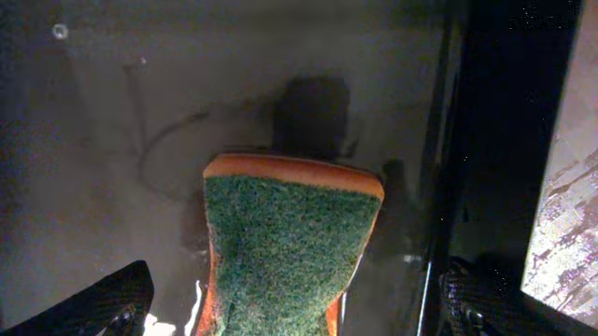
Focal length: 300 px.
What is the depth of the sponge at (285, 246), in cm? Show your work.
Real span ≈ 4.8 cm
Endpoints: (210, 244), (363, 249)
Span in pixels = √((363 - 210)² + (249 - 244)²) = 153 px
Distance from the camera = focal length · real span / span in pixels = 300 · 4.8 / 153 = 9.4 cm
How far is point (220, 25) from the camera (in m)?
0.10
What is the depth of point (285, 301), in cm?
9.3
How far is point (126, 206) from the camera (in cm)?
11.6
